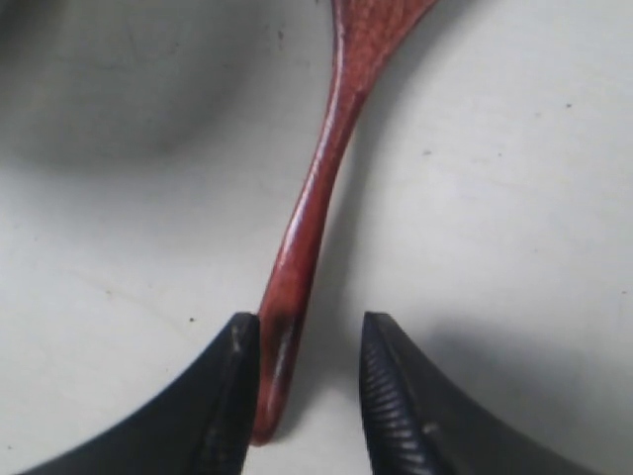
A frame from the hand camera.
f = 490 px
Prompt: Is the surface at (100, 33) at less than 29 cm from the camera?
Response: Yes

Prompt: Which of the surface at (131, 410) and the handle at (316, 188) is at the greater distance from the camera?
Response: surface at (131, 410)

Prompt: does the surface at (466, 70) sit further than 5 cm away from the lens
Response: Yes

